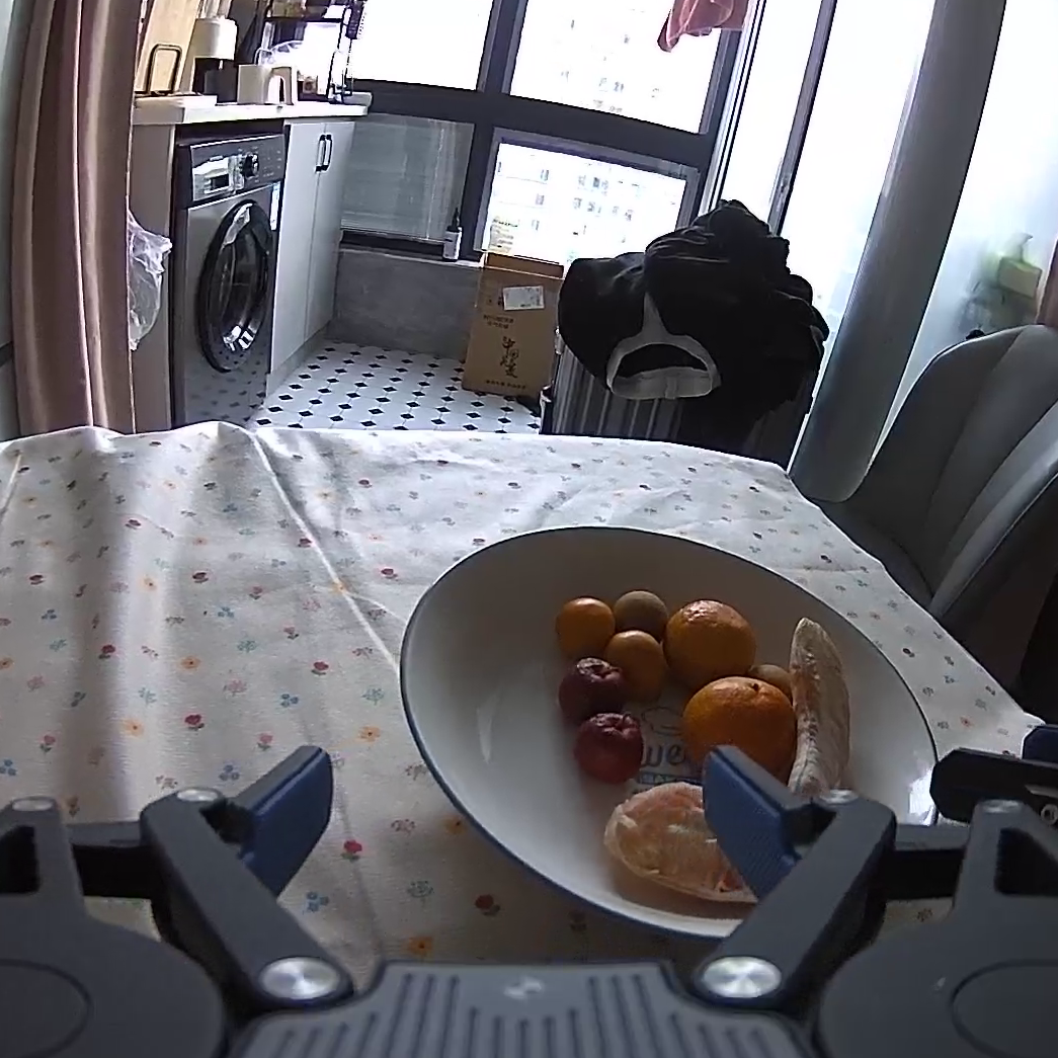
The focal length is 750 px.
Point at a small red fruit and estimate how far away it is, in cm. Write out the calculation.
Location: (612, 737)
Endpoints: (608, 713), (608, 783)
Span in the image = 783 - 713 = 70 px
True span: about 2.6 cm
Depth = focal length * true span / span in the image = 750 * 2.6 / 70 = 27.9 cm
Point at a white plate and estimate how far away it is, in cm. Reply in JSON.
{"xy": [482, 664], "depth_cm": 29.0}
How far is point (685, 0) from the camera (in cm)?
160.7
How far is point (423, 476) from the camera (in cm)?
44.6
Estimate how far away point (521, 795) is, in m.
0.25
